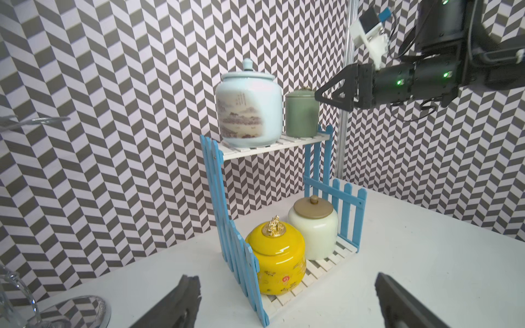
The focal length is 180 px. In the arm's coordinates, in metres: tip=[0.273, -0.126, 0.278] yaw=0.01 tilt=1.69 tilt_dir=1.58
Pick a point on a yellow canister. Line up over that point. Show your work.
Yellow canister: pixel (277, 255)
Spot straight below the gripper: below the picture
Error right in the picture: about -0.012 m
Error up in the picture: about 0.205 m
Picture right, in the arm's axes = (cos(yaw), sin(yaw)) = (cos(0.01), sin(0.01)) = (1.000, 0.010)
Picture up, in the arm's axes = (-sin(yaw), cos(yaw)) = (-0.010, 1.000)
Move = error right * picture right + error up * picture up = -0.012 * (1.000, 0.010) + 0.205 * (-0.010, 1.000) = (-0.014, 0.205) m
Target = tip + move = (0.273, -0.126) + (-0.014, 0.205) = (0.259, 0.079) m
Length of the move = sqrt((-0.014)^2 + 0.205^2) = 0.205 m
Lined up already (within 0.02 m)? 0.205 >= 0.02, so no
